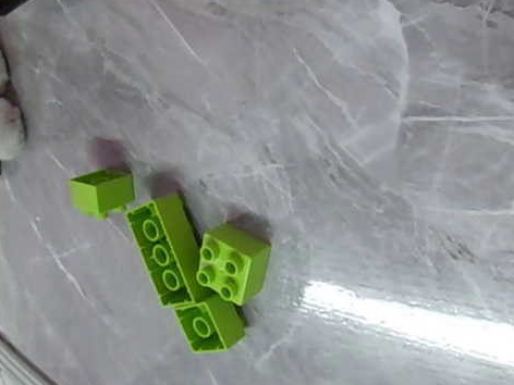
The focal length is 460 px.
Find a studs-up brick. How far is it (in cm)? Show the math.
Location: (233, 268)
Opposite edges: (201, 248), (264, 281)
Span in the image = sqrt((264 - 201)**2 + (281 - 248)**2) = 71 px
Physical span ~ 3.9 cm
Depth = focal length * physical span / span in the image = 460 * 3.9 / 71 = 25.3 cm
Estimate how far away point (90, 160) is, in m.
0.331
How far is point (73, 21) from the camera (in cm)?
30.5
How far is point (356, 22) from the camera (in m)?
0.180
